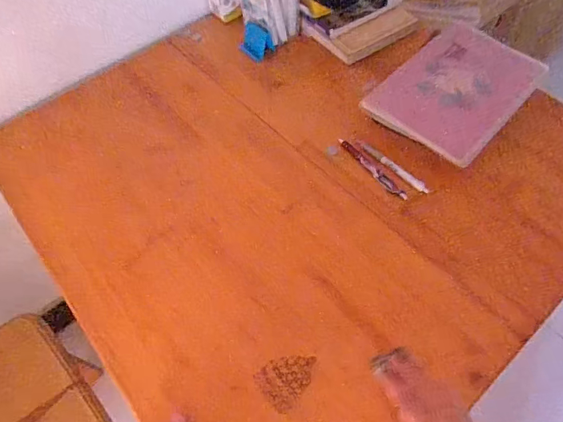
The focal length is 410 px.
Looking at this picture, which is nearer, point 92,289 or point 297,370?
point 297,370

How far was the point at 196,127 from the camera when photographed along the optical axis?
2.295ft

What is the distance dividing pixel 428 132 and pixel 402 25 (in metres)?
0.257

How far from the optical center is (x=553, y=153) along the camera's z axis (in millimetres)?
613

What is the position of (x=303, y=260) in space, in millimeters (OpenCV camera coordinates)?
(30, 69, 568)

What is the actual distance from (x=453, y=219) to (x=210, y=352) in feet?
1.209

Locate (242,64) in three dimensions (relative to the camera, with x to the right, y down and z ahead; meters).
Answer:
(-0.073, -0.276, 0.773)

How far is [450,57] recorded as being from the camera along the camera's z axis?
26.53 inches

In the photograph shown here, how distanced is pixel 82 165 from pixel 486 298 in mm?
613

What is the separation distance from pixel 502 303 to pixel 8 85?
853 mm

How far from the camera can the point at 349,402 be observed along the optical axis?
45.9 cm

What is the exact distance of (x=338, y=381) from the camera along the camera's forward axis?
470mm

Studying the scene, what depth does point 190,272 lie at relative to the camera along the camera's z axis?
1.874 ft

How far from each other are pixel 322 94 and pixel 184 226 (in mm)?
333

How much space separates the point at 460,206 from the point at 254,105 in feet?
1.242

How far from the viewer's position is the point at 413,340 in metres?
0.488

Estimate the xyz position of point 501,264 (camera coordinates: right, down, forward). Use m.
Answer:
(0.286, 0.069, 0.536)

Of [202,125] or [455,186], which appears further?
[202,125]

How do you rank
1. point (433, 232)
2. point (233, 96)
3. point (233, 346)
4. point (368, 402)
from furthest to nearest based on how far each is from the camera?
point (233, 96)
point (433, 232)
point (233, 346)
point (368, 402)

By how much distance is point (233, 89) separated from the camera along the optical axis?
2.443ft

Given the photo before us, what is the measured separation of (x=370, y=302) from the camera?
526 millimetres

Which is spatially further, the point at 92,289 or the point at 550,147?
the point at 550,147

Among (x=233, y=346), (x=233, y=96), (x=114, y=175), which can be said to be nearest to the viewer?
(x=233, y=346)
